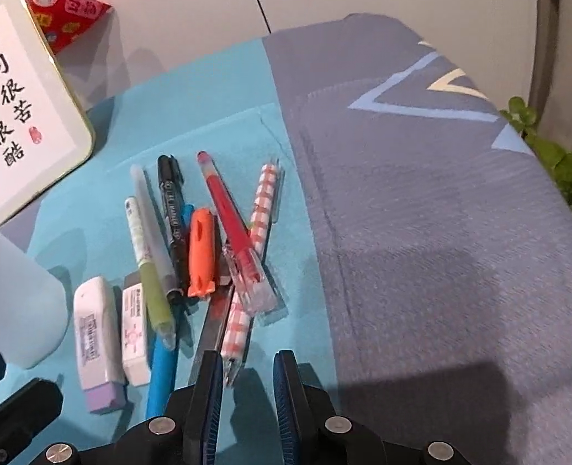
### The checked pen at pixel (259, 220) is how far from the camera? In cm, please. No need to be exact. Tell me briefly.
Roughly 18 cm.

### Depth estimate for the red pen at pixel (231, 220), please. In cm, please. No need to be exact. Tell me briefly.
Estimated at 18 cm.

### Please report the distance between the lens and the orange marker at pixel (202, 252). In cm, please. No need to be exact. Tell me briefly.
Its depth is about 17 cm.

### the depth at the black marker at pixel (170, 209)? In cm, please. No need to be exact. Tell me briefly.
Approximately 20 cm.

### Is the green highlighter at pixel (154, 281) in excess of 20 cm from the lens? Reply YES or NO.
NO

### Need to know if the point at (415, 297) is further from the camera than the point at (383, 33). Reply YES or NO.
NO

### Is the point at (105, 193) or is the cloth at pixel (441, 253) the farther one from the camera? Tell me briefly.
The farther one is the point at (105, 193).

